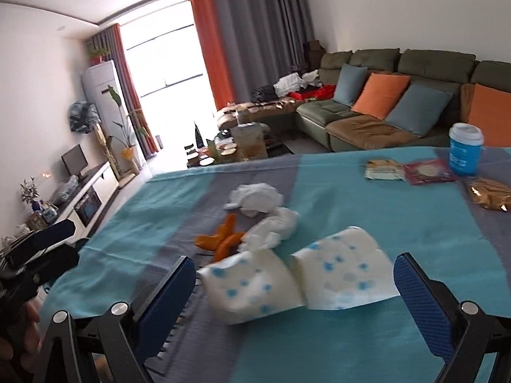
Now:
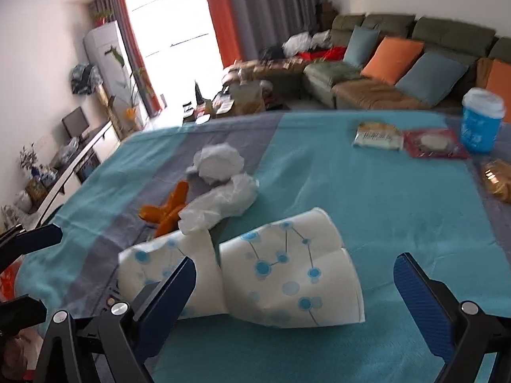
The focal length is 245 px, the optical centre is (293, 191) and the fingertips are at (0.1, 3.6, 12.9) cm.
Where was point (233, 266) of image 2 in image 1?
[308, 268]
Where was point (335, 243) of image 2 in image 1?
[372, 247]
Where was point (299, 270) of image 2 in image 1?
[353, 265]
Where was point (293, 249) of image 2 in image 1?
[345, 253]
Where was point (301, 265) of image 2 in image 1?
[354, 262]
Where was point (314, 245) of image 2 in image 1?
[359, 249]
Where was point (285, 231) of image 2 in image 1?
[337, 242]
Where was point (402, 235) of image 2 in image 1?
[414, 239]
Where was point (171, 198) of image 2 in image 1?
[222, 228]
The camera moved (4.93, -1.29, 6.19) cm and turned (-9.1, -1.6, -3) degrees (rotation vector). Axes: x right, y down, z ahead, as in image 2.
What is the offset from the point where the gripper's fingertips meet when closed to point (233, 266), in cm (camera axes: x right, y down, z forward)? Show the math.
Match in image 1: (308, 268)
Lens distortion: small
With the camera's turn undone = (308, 268) rotated by (9.1, 1.6, 3) degrees = (311, 228)
Shift in x = 311 − 233 = 78 px
Pixels from centre = 311 − 293 = 18 px
Depth = (focal length × move right − pixels from centre × move ahead) ÷ shift = (245 × 4.93 − 18 × 6.19) ÷ 78 = (1207.85 − 111.42) ÷ 78 = 1096.43 ÷ 78 = 14.1 cm
Right of the camera ≈ -3.7 cm
Down from the camera ≈ 4.6 cm
From the fingertips = (right, down, depth) − fingertips = (-3.7, 4.6, 14.1) − (0.1, 3.6, 12.9) = (-3.8, 1.0, 1.2) cm
Would the fingertips close on that exact spot? maybe
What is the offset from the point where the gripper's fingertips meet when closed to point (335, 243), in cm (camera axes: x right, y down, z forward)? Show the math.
Match in image 1: (372, 247)
Lens distortion: too large to triangulate
Depth by eye ≈ 14.9 cm
Right of the camera = (x − centre x) × depth ÷ focal length = (335 − 293) × 14.9 ÷ 245 = 2.6 cm
Down from the camera = (y − centre y) × depth ÷ focal length = (243 − 191) × 14.9 ÷ 245 = 3.2 cm
From the fingertips = (right, down, depth) − fingertips = (2.6, 3.2, 14.9) − (0.1, 3.6, 12.9) = (2.5, -0.4, 2.0) cm
Would the fingertips close on that exact spot? no
